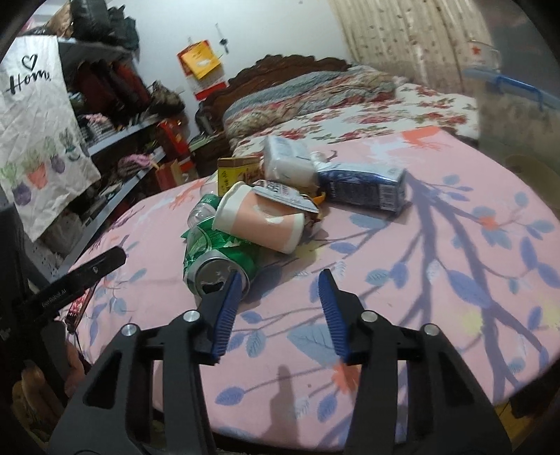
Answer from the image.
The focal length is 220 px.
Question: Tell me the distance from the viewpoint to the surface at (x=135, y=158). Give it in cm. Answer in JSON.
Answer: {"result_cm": 135.8}

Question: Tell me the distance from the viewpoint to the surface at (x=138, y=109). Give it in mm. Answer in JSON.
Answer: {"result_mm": 1408}

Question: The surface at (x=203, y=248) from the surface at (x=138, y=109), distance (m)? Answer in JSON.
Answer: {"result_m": 1.981}

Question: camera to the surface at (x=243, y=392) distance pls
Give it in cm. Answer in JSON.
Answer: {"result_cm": 13.2}

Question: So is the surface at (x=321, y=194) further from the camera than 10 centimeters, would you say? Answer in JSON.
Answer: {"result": true}

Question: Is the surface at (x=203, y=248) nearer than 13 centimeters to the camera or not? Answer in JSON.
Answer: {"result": false}

